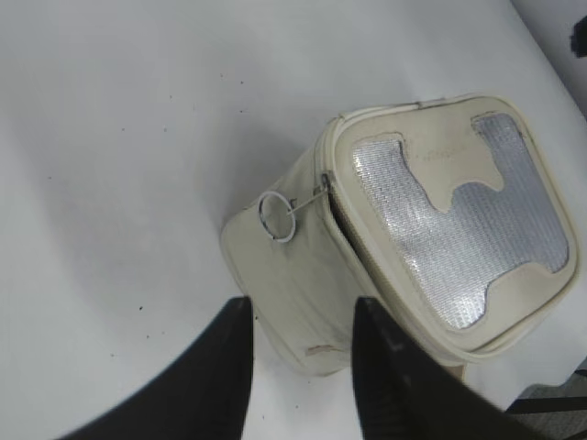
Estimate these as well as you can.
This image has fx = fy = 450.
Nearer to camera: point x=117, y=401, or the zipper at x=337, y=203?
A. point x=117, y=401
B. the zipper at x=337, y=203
B
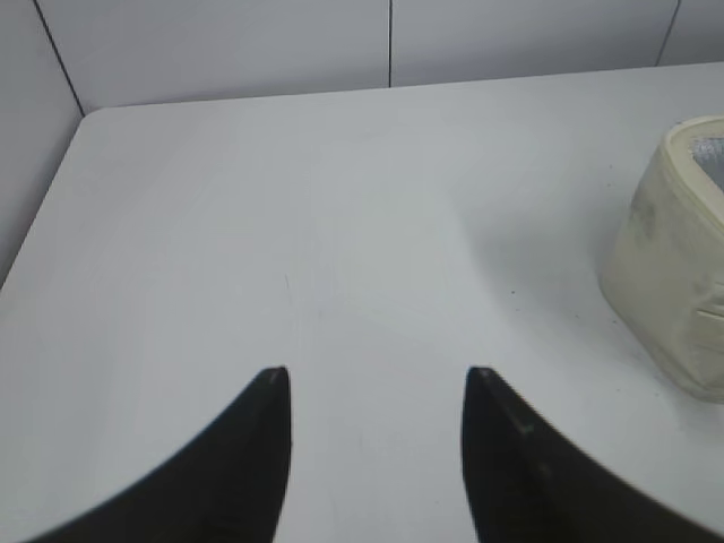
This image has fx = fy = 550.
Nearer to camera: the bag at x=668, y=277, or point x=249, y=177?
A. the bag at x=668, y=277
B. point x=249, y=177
A
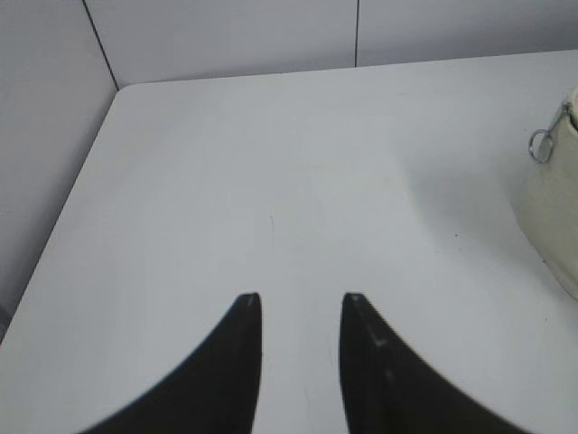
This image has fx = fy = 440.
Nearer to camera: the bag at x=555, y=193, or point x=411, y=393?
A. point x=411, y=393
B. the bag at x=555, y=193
A
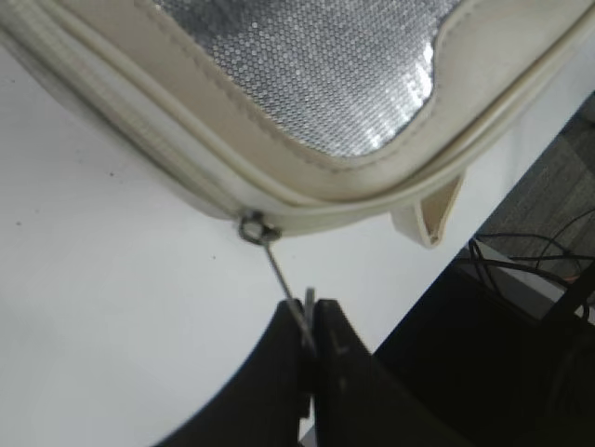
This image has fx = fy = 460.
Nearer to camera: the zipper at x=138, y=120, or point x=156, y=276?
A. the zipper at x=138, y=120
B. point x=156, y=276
A
